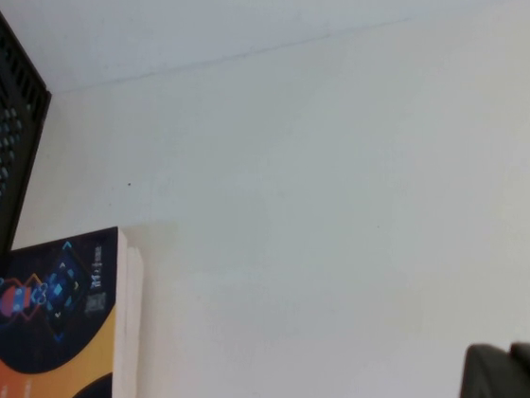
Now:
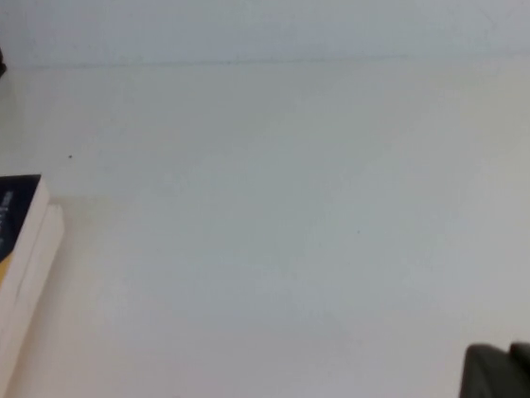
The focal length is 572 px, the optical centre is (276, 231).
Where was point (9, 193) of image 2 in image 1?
[98, 248]
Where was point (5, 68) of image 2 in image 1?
[50, 96]
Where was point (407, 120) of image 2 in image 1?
[415, 97]
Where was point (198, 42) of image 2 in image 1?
[214, 42]
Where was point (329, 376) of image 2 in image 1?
[369, 363]
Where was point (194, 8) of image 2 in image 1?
[206, 14]
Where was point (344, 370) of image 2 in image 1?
[380, 357]
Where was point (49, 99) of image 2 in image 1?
[97, 124]
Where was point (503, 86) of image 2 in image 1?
[504, 41]
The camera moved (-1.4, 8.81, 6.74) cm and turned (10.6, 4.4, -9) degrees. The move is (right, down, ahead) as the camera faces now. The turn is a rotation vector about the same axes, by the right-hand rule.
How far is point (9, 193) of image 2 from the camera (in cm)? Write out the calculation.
Same point in image 1: (98, 248)
Lens distortion: small
Without the rotation = (98, 248) rotated by (-10.6, -4.4, 9) degrees = (36, 324)
Shift in y = 324 - 193 = 131 px
Pixels from centre = 324 - 231 = 93 px
Depth = (focal length * move down - pixels from centre * move ahead) / shift = (572 * 8.81 - 93 * 6.74) / 131 = (5039.32 - 626.82) / 131 = 4412.5 / 131 = 33.7 cm
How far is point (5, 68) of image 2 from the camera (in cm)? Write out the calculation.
Same point in image 1: (50, 96)
Lens distortion: small
Without the rotation = (50, 96) rotated by (-10.6, -4.4, 9) degrees = (22, 165)
Shift in y = 165 - 68 = 97 px
Pixels from centre = 165 - 231 = -66 px
Depth = (focal length * move down - pixels from centre * move ahead) / shift = (572 * 8.81 - (-66) * 6.74) / 97 = (5039.32 - (-444.84)) / 97 = 5484.16 / 97 = 56.5 cm
